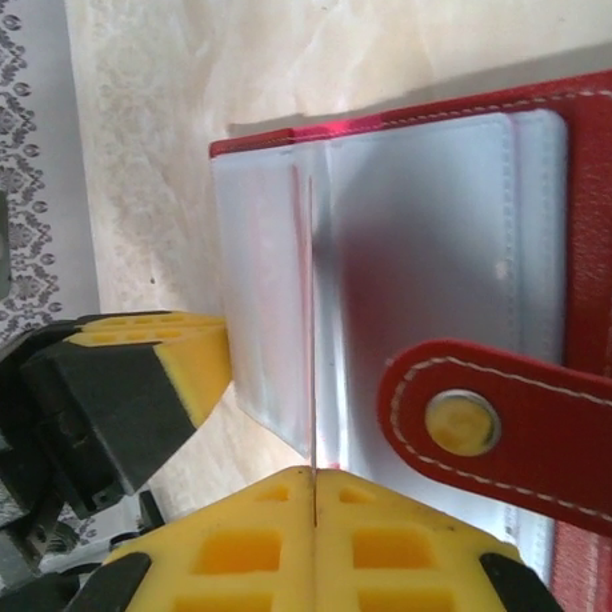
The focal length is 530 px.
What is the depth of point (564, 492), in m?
0.075
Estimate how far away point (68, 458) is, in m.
0.190
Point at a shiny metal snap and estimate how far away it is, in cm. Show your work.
Pixel: (462, 419)
Edges: (426, 423), (499, 423)
Apparent span = 499 − 426 = 73 px
Actual span ≈ 1.1 cm
Depth = focal length × actual span ÷ apparent span = 530 × 1.1 ÷ 73 = 8.0 cm
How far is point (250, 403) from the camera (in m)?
0.194
